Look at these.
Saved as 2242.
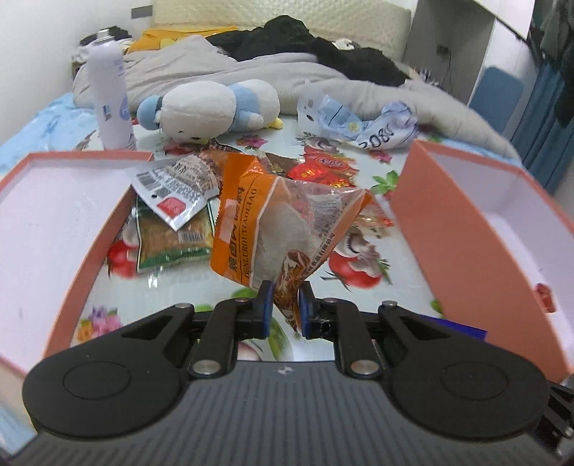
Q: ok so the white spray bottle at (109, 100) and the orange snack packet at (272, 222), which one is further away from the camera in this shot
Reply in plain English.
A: That would be the white spray bottle.
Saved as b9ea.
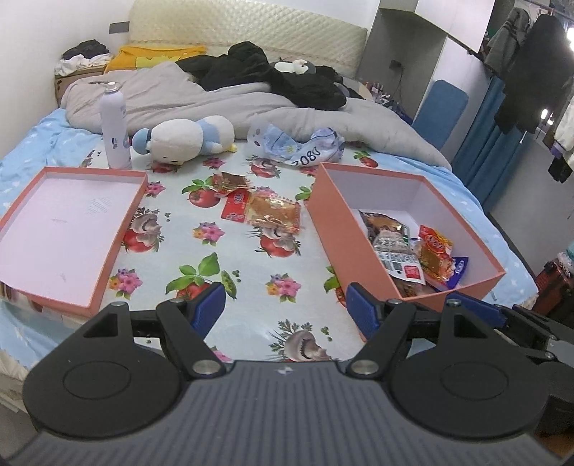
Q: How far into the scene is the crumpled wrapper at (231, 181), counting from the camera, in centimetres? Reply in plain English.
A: About 61.0 cm from the camera.
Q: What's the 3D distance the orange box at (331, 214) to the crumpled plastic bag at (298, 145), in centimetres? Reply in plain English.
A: That's roughly 34.9 cm.
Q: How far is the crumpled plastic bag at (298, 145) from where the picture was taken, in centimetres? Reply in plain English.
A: Approximately 76.9 cm.
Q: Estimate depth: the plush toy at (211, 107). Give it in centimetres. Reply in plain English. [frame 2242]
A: It's roughly 39.0 cm from the lens.
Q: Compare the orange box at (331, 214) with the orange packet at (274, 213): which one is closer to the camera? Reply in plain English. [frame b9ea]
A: Closer: the orange box
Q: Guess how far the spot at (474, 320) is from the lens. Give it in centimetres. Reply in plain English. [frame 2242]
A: The depth is 21.2 cm.
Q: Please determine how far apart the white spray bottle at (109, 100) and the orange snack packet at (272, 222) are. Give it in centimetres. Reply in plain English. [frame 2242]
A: 35.7 cm or so.
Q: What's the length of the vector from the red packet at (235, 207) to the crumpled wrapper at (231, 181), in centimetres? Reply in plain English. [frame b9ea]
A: About 8.2 cm, straight-line.
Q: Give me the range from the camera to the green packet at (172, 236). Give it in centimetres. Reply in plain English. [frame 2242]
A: Roughly 28.4 cm from the viewpoint.
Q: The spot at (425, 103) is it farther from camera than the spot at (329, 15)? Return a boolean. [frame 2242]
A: false
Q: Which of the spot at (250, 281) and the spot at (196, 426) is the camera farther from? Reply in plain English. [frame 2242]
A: The spot at (250, 281), by depth.
